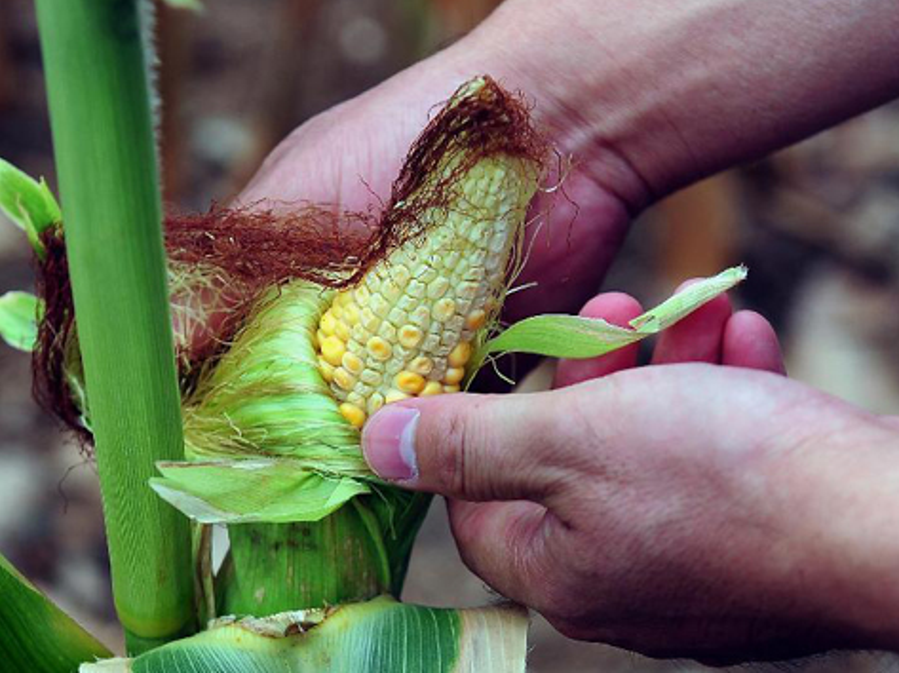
What's the minimum gripper opening that fits around the corn cob at (382, 299), in meters? A rough figure will do. Answer in JSON.
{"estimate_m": 0.04}
What's the z-distance of the corn cob at (382, 299) from the camera, in meters? A rough figure will do. Answer in JSON.
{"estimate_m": 0.51}
